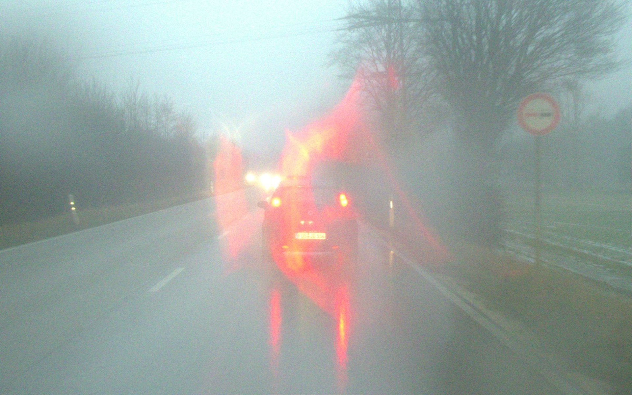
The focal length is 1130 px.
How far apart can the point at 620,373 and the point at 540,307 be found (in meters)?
4.10

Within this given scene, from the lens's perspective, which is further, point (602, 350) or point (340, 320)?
point (340, 320)

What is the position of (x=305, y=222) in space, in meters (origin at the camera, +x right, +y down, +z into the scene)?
(-0.13, 0.46, 18.25)

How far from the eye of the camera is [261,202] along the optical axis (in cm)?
1850

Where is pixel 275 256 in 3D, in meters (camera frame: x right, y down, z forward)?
(-0.62, 1.02, 18.34)

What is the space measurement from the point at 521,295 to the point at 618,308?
5.10 feet

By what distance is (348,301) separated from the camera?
60.0ft

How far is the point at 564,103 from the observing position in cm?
1535

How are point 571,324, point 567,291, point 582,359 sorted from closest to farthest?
point 582,359 < point 571,324 < point 567,291

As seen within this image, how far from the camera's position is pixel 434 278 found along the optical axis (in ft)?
56.5

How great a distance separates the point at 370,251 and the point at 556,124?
4.16m

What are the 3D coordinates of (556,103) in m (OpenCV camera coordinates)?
(3.30, -1.21, 15.36)

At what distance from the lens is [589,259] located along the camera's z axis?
1541 cm

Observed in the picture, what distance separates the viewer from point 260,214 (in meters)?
18.3

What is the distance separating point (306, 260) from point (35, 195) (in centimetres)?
2740

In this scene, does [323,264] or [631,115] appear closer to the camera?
[631,115]

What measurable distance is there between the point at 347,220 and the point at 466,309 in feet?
11.4

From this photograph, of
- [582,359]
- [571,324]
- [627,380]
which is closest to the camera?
[627,380]

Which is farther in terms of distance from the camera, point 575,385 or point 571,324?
point 571,324

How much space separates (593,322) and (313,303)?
22.8 ft

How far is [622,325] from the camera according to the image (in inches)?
450

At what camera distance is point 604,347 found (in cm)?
1008

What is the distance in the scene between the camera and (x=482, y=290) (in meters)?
15.5
